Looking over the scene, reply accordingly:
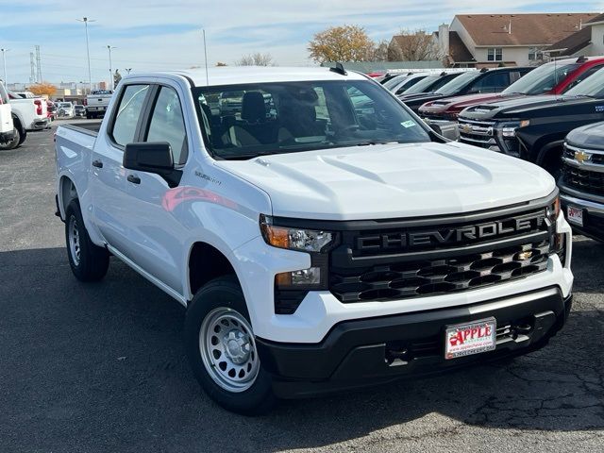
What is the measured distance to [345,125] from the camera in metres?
5.23

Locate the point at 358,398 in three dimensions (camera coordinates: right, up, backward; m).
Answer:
(0.33, -1.00, -4.44)

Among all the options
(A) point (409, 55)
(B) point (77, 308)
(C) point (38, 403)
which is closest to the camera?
(C) point (38, 403)

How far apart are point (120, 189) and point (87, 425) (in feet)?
6.53

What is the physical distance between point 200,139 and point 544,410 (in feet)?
8.34

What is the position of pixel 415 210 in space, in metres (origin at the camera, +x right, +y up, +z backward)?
(0.55, 0.08, -3.69)

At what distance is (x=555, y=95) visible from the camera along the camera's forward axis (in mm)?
10391

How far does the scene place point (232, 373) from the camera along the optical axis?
4301mm

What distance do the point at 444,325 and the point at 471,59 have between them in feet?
224

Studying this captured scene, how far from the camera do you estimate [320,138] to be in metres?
5.07

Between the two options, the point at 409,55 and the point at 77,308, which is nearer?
the point at 77,308

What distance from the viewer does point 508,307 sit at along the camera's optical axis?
3877 millimetres

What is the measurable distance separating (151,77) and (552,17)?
71.1 meters

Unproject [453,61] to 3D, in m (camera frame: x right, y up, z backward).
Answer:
(13.53, 14.71, -68.44)

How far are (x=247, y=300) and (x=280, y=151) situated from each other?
4.27 ft

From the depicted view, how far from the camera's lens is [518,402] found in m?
4.34

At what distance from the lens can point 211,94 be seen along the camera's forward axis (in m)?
5.08

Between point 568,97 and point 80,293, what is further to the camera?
point 568,97

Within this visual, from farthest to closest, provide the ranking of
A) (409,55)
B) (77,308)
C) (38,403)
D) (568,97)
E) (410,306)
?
(409,55)
(568,97)
(77,308)
(38,403)
(410,306)

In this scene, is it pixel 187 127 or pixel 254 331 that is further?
pixel 187 127

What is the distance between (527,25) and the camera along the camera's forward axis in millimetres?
69000

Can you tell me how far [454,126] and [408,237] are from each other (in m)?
2.39

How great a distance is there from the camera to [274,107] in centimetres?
516
